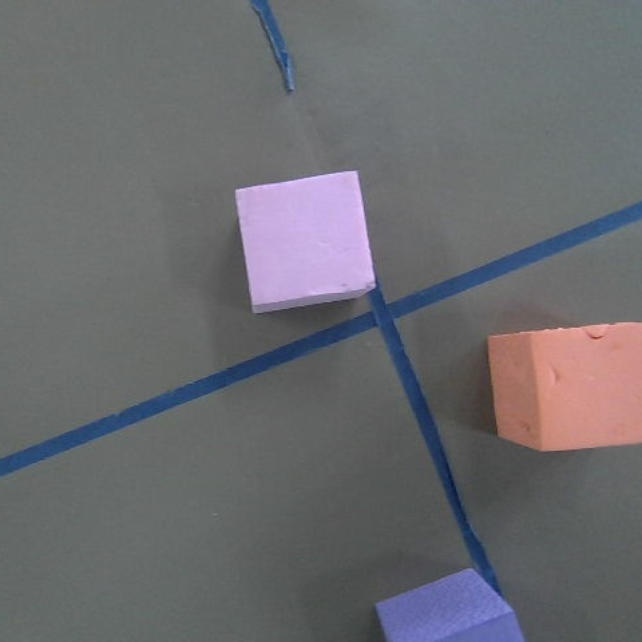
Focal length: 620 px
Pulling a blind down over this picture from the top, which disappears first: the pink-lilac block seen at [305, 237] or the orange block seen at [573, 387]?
the pink-lilac block
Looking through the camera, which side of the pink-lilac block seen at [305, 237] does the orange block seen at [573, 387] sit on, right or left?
right
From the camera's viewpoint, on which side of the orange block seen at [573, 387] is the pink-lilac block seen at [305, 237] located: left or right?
left
